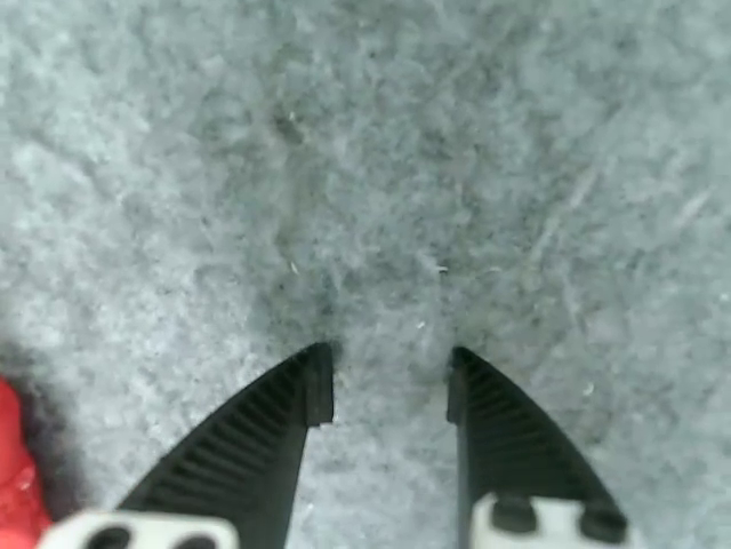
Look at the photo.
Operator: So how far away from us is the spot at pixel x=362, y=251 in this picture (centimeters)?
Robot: 10.9 centimeters
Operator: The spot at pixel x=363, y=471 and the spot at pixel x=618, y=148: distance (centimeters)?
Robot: 9.5 centimeters
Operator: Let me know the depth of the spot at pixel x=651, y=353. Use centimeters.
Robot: 12.0 centimeters
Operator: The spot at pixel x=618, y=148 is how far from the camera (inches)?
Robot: 4.0 inches
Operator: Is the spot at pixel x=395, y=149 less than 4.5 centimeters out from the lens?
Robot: no
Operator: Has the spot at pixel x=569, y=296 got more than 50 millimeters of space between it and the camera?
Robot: yes
